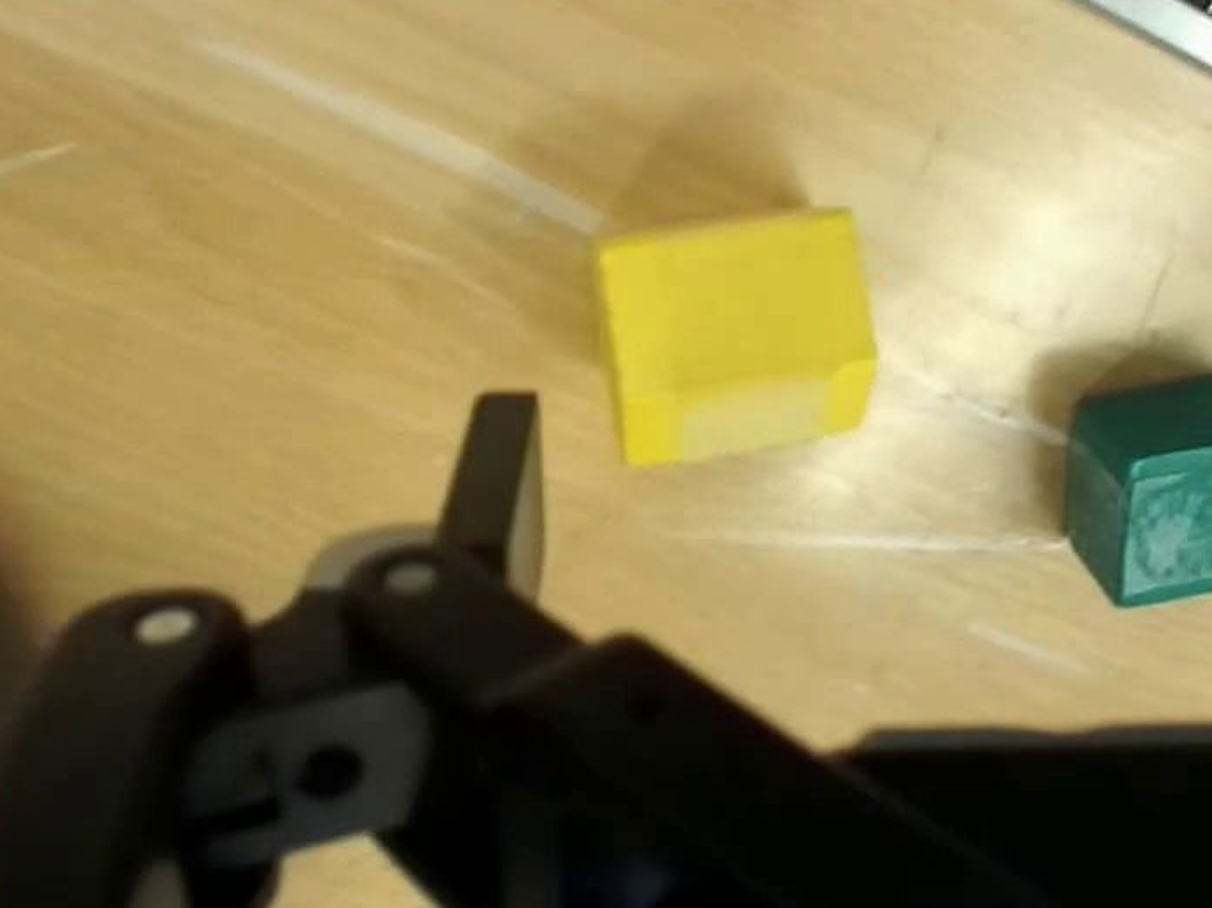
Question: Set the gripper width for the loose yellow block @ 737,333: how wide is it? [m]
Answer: roughly 0.041 metres

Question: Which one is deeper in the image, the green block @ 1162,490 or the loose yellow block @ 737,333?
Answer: the green block

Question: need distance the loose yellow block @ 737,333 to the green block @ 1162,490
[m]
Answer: roughly 0.092 metres

